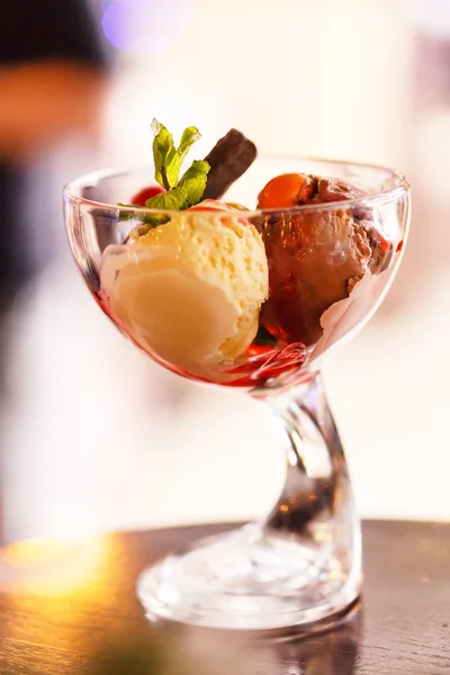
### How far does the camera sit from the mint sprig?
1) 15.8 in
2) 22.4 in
2)

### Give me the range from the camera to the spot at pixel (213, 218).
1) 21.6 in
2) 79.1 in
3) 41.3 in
1)

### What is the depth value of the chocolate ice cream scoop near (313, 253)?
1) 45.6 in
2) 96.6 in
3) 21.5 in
3)

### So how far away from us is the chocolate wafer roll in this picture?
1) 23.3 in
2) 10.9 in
1)

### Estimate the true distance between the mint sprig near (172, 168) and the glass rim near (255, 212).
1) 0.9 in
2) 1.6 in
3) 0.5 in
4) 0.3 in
2)

